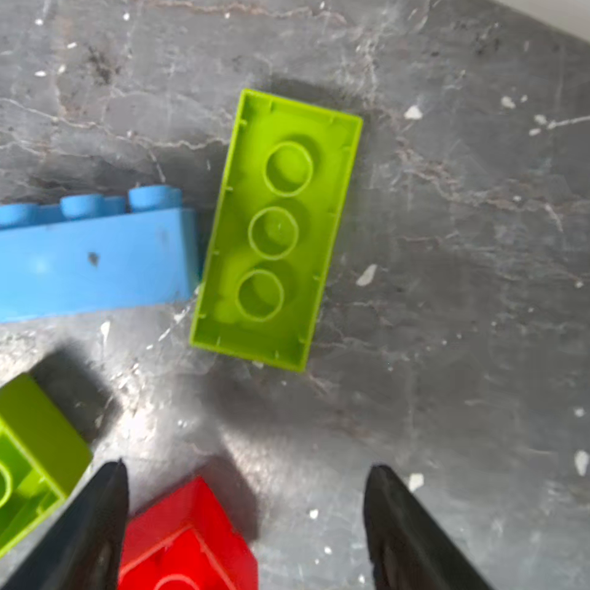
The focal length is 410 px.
When the wrist drifts right in the image from above the upturned green brick seen at (277, 230), is it going toward or away from the red brick seen at (188, 549)?
Away from.
To keep a tool well away from the upturned green brick seen at (277, 230), on which side of the red brick seen at (188, 549) should it wait, left or right in the image?
Left.
If you index the photo as a matrix with rows counted from the top, does the upturned green brick seen at (277, 230) sit in a later row than the red brick seen at (188, 549)?
No.
